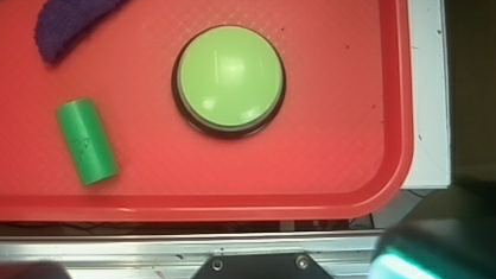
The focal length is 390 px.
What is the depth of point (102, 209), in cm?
28.5
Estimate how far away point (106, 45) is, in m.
0.302
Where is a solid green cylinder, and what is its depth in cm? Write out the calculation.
Pixel: (78, 119)
Opposite edges: (71, 101), (101, 180)
Apparent span = sqrt((101 - 71)^2 + (180 - 101)^2) = 85 px
Actual span: about 5.9 cm
Depth = focal length * actual span / apparent span = 390 * 5.9 / 85 = 27.1 cm
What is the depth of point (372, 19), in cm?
30.8
